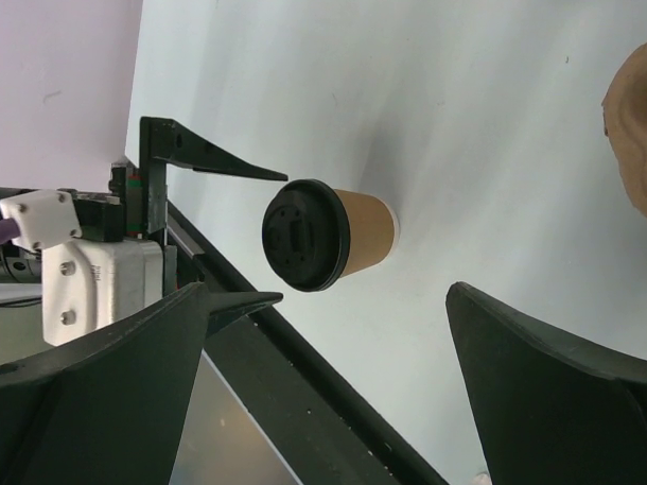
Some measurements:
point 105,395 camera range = 8 cm.
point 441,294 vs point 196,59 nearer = Point 441,294.
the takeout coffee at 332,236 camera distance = 30 cm.
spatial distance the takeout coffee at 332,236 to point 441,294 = 12 cm.
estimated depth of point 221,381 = 61 cm.
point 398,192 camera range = 37 cm.
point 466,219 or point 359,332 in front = Point 466,219.
